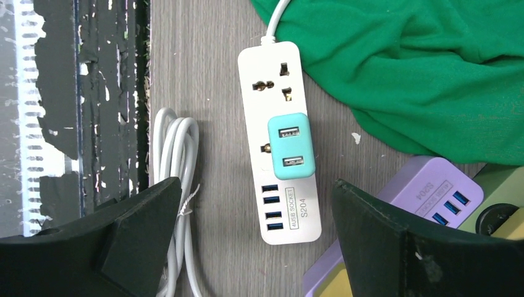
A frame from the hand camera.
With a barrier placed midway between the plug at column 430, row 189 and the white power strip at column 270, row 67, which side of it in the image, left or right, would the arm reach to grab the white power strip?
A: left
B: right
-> A
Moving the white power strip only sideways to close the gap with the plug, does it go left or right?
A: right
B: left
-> A
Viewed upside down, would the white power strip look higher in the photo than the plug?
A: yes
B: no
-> B
